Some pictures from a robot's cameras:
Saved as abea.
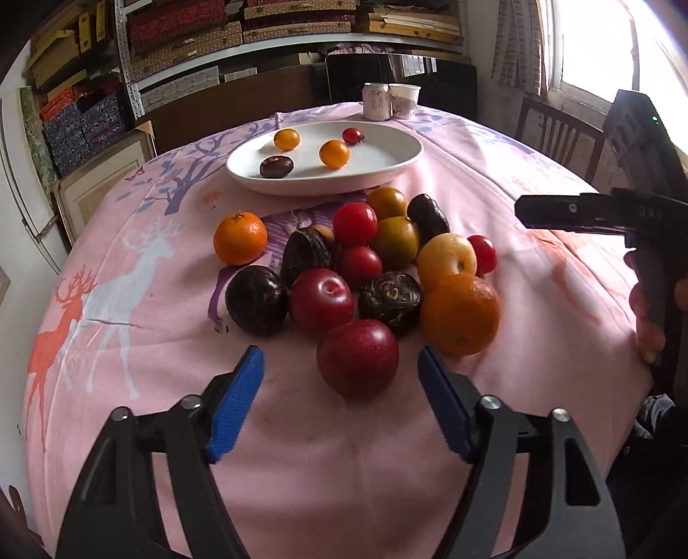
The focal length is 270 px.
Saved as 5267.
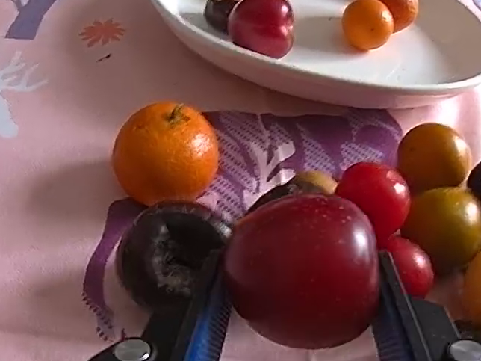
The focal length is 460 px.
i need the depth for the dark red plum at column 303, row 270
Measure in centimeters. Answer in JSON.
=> {"value_cm": 9.5}
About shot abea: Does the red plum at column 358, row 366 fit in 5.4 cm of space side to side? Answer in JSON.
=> {"value": true}
